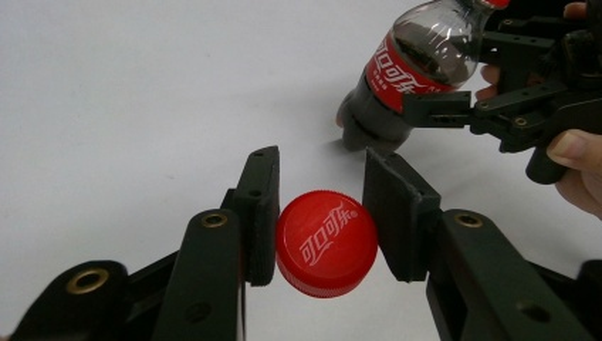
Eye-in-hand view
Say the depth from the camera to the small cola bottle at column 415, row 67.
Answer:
7.9 inches.
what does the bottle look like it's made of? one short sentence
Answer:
The bottle looks like it's made of clear plastic.
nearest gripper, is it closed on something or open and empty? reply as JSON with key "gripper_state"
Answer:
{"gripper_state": "closed on something"}
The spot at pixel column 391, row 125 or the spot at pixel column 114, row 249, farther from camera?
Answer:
The spot at pixel column 391, row 125.
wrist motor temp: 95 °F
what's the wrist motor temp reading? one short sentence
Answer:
The wrist motor temperature is 95 °F.
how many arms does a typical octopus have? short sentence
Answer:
A typical octopus has eight arms.
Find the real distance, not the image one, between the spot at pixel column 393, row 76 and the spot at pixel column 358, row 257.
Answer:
6.3 inches.
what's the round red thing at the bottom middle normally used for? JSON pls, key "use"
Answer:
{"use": "sealing a drink bottle"}
